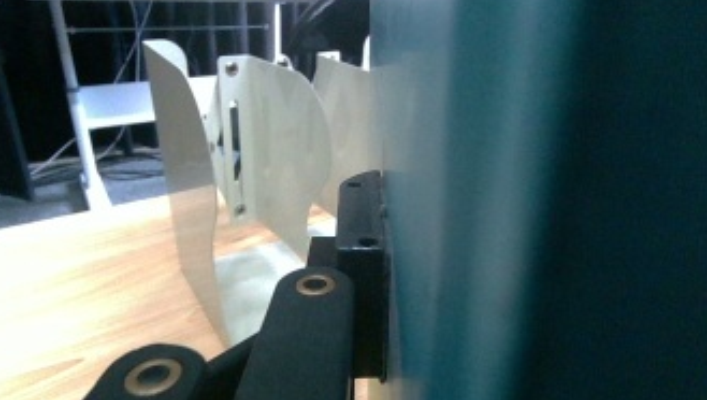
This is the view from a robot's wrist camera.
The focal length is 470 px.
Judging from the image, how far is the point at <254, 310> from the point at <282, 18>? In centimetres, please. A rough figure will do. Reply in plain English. ~185 cm
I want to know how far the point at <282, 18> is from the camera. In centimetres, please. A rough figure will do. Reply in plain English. About 196 cm from the camera.
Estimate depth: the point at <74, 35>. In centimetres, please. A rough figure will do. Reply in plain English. The camera is 168 cm from the point at <74, 35>.
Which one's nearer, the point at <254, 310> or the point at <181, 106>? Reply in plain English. The point at <181, 106> is closest.
